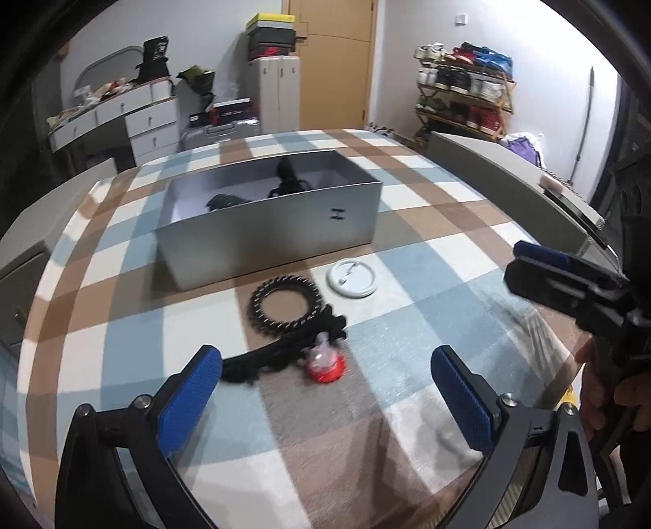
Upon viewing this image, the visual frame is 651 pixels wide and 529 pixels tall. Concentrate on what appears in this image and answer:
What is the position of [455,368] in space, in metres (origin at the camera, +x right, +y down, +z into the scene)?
(0.052, 0.036, 0.086)

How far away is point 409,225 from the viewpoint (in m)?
0.27

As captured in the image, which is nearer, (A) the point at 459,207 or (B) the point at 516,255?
(B) the point at 516,255

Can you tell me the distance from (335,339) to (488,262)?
19.1 cm

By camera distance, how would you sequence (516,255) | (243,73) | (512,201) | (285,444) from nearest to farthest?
(285,444) → (516,255) → (512,201) → (243,73)

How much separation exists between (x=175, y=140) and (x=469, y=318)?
1.76 meters

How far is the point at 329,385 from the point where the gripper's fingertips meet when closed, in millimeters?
32

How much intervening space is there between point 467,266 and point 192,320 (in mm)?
252

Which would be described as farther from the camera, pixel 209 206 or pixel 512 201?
pixel 512 201

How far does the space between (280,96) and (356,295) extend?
1.66 meters

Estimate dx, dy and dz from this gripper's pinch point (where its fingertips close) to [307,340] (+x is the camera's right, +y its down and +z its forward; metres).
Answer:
(-0.011, 0.005, 0.026)

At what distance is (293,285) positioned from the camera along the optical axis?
0.19m

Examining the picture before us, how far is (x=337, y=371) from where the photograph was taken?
144 millimetres

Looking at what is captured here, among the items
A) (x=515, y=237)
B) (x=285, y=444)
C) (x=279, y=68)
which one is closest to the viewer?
(x=285, y=444)

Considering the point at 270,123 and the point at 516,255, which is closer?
the point at 516,255

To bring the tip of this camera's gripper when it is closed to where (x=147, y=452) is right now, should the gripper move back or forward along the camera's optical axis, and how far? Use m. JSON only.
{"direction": "back", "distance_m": 0.089}

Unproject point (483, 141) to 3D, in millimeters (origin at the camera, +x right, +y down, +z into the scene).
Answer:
(459, -399, 546)

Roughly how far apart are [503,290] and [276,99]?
167.8 centimetres

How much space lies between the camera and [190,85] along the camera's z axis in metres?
1.18

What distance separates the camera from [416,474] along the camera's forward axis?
0.332 feet

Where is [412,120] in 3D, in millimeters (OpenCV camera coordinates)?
(745, -1366, 1762)

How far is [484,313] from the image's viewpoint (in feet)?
0.60

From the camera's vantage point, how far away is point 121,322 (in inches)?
6.20

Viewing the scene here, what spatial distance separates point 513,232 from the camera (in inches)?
11.15

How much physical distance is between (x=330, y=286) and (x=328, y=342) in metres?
0.06

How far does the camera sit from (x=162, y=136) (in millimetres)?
1150

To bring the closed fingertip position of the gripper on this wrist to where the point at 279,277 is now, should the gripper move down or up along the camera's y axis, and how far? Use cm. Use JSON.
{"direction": "up", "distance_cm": 3.5}
